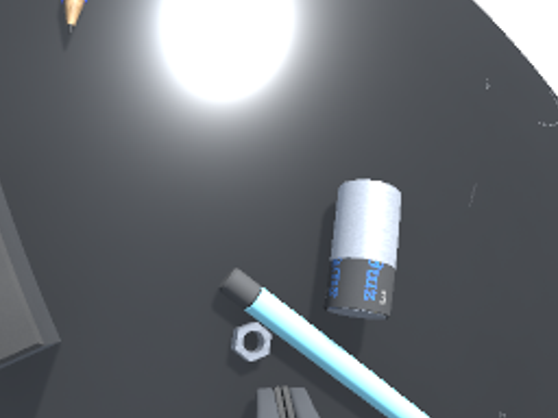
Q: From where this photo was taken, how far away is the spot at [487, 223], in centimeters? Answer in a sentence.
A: Looking through the camera, the spot at [487, 223] is about 22.5 cm away.
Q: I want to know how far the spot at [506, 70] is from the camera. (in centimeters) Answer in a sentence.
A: Along the camera's viewing axis, the spot at [506, 70] is 26.8 cm out.
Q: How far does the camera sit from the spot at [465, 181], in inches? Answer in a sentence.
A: The z-distance from the camera to the spot at [465, 181] is 8.9 in.
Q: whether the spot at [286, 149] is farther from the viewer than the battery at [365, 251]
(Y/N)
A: Y
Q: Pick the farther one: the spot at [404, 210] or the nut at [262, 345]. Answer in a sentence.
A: Given the spot at [404, 210] and the nut at [262, 345], the farther one from the lens is the spot at [404, 210].
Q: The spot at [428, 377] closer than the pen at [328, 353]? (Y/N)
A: N
